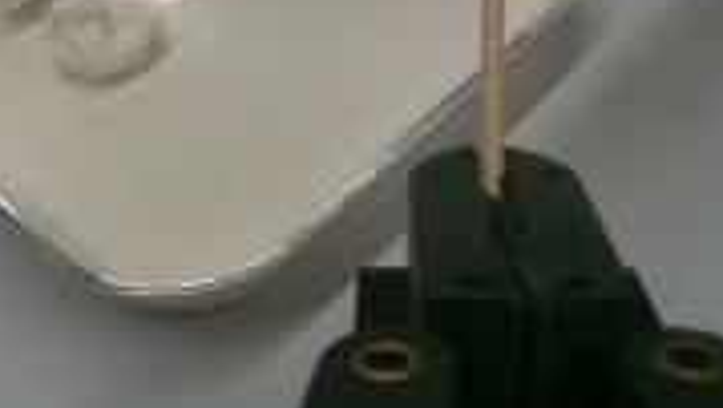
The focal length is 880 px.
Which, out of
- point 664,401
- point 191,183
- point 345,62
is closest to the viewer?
point 664,401

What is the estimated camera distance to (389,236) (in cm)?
18.0

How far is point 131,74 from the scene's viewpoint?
208mm

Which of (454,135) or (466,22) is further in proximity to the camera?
(466,22)

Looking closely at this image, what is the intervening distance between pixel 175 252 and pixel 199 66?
0.05m

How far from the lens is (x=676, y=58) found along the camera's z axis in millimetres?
210

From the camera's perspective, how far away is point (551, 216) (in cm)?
9.3

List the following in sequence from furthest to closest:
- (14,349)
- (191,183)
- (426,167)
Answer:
(191,183) → (14,349) → (426,167)

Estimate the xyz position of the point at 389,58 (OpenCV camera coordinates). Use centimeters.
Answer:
(0.7, -3.5, 21.0)

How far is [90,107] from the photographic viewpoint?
0.662 feet

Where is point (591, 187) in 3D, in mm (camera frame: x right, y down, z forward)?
(50, -4, 187)

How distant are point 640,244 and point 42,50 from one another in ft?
0.48

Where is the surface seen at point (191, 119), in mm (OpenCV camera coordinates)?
(-38, -19, 199)

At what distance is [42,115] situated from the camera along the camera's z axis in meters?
0.20

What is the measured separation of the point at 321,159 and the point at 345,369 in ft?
0.40

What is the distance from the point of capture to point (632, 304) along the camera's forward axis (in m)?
0.08

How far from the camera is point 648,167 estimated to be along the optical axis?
0.19 m

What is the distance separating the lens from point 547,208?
9.5 centimetres

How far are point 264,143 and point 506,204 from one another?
0.10 m

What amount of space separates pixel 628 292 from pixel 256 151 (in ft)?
0.41

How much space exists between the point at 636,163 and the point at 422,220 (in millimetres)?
112

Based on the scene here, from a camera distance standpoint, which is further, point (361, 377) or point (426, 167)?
point (426, 167)
